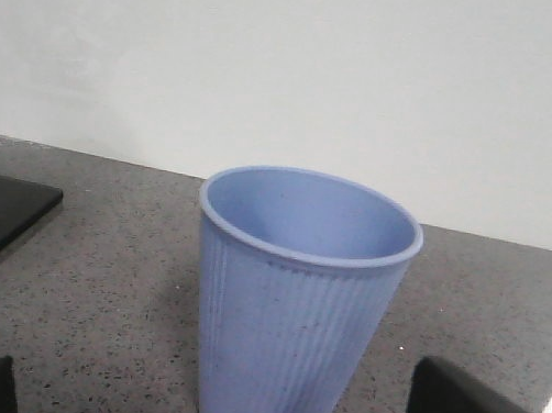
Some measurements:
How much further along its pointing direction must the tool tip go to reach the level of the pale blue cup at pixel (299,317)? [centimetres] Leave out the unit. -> 5.0
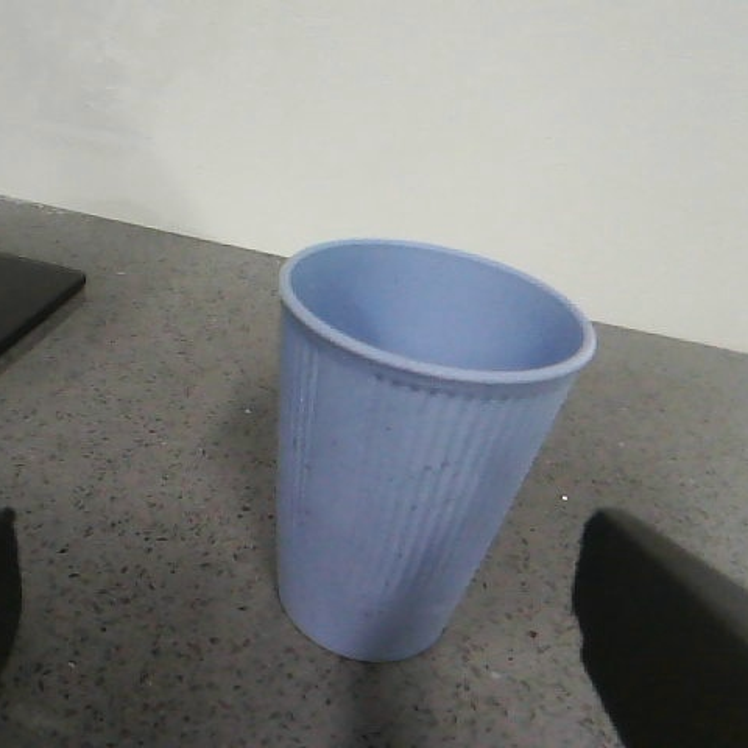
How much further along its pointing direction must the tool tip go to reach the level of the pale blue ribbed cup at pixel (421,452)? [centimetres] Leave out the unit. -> 5.0
